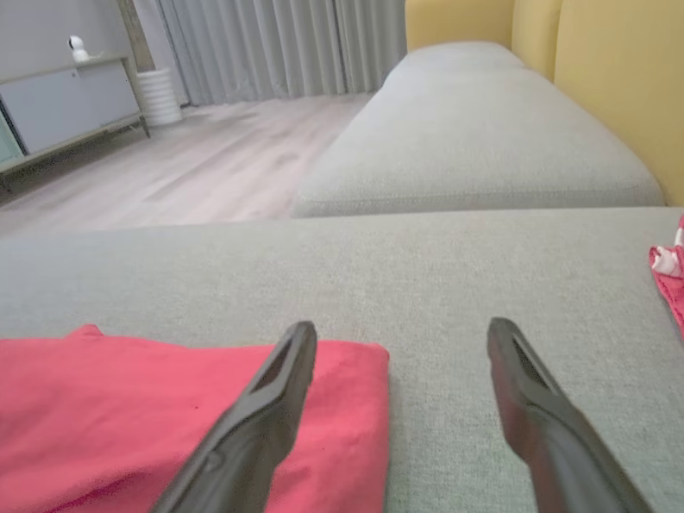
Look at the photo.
Prompt: Compare pixel (x=491, y=424) with pixel (x=621, y=193): which one is closer to the camera?
Response: From the camera's viewpoint, the closer of pixel (x=491, y=424) and pixel (x=621, y=193) is pixel (x=491, y=424).

Prompt: Estimate how far from the lens pixel (x=508, y=59) is.
Response: In this image, the depth of pixel (x=508, y=59) is roughly 164 centimeters.

Prompt: Give me the range from the camera to pixel (x=279, y=268).
Response: Pixel (x=279, y=268) appears at a camera distance of 36 centimeters.

